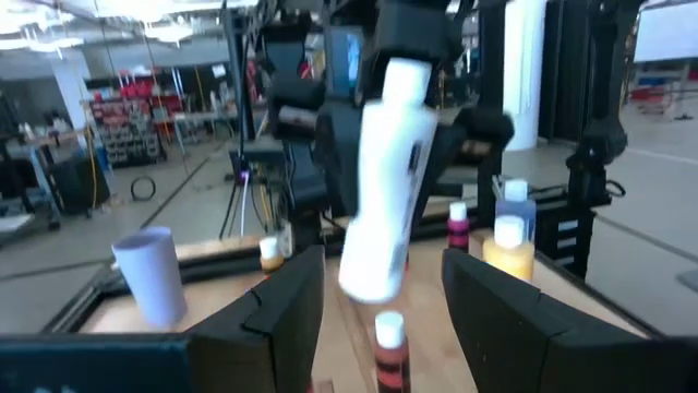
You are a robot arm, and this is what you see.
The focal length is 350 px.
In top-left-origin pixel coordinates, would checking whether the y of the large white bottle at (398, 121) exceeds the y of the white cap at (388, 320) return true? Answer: No
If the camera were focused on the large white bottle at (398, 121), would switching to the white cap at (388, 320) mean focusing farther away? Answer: Yes
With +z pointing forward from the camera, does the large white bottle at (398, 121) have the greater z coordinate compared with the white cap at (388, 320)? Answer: No
